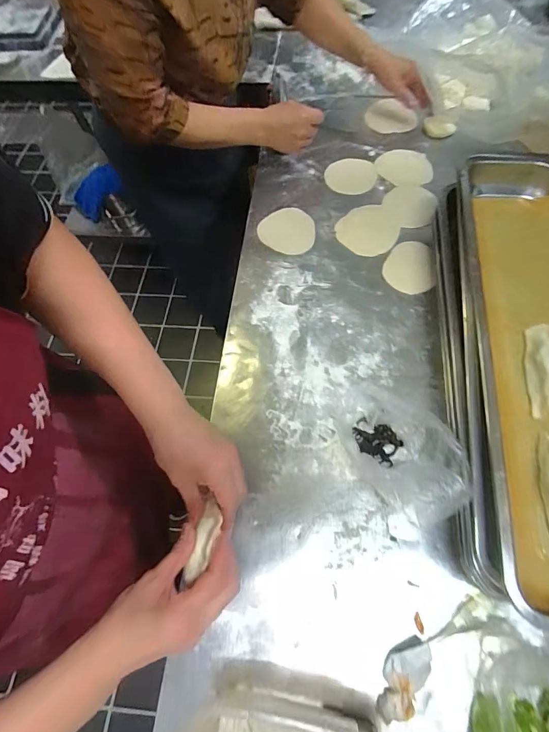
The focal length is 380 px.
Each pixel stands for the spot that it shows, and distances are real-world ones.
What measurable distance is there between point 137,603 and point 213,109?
2.294 ft

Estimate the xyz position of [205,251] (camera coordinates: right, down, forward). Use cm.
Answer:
(-24.2, -43.5, 145.3)

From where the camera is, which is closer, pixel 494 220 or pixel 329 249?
pixel 494 220

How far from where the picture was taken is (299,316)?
62.0 cm

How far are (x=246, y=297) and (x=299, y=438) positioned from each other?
25.7cm

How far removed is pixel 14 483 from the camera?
26.1 centimetres

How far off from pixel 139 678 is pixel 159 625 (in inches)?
38.54

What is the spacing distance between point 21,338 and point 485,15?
118.1 centimetres

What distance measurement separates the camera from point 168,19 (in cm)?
51.7

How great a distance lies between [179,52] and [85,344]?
0.488 m

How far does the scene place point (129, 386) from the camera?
15.77 inches

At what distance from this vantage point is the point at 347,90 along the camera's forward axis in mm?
842

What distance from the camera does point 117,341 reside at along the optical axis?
394 mm

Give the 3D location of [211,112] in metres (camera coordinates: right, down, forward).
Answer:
(-0.097, -0.422, 0.631)

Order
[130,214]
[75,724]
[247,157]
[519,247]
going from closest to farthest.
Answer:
[75,724] < [519,247] < [247,157] < [130,214]

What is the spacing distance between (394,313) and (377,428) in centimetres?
19.9

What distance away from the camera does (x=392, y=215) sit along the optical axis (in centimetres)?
68.1

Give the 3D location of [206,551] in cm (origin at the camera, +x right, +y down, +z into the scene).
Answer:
(-6.1, 18.0, 38.3)

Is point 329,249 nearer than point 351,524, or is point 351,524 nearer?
point 351,524

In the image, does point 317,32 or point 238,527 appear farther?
point 317,32

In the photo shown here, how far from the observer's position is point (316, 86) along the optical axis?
2.811 ft

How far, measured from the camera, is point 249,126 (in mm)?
650

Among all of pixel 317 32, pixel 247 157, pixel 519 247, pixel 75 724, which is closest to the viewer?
pixel 75 724
